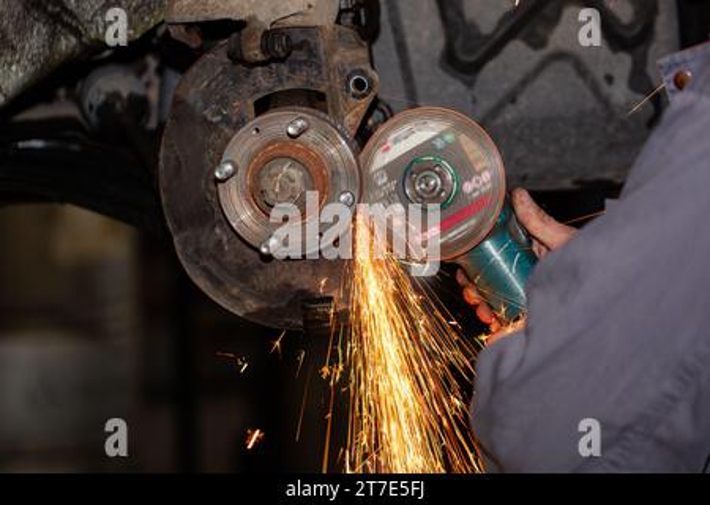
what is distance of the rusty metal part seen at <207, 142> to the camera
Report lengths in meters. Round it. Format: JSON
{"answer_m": 1.3}
